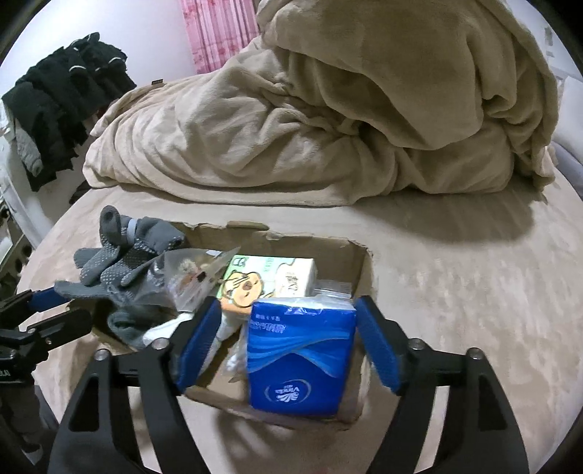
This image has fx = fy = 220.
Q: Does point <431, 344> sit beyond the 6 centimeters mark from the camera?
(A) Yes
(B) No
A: A
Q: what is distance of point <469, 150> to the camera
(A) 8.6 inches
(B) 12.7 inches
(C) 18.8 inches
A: A
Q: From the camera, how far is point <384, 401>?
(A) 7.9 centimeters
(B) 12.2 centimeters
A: B
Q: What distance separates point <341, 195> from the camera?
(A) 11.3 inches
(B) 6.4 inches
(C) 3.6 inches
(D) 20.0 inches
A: A
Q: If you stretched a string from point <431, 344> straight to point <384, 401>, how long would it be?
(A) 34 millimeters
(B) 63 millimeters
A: B
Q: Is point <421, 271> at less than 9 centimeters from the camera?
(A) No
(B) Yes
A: A
